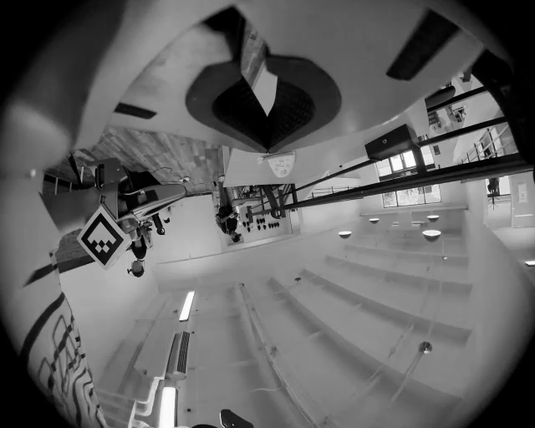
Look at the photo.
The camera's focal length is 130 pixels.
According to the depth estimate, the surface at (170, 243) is 3.85 metres from the camera.
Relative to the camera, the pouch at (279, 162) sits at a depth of 0.66 metres.
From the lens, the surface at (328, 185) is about 5.75 metres away.
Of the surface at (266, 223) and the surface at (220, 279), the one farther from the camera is the surface at (266, 223).
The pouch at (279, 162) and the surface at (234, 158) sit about 0.24 metres from each other.
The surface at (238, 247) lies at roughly 5.03 metres from the camera.
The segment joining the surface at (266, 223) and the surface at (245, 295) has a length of 3.31 metres.
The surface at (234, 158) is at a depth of 0.60 metres.
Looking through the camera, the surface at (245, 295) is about 3.70 metres away.
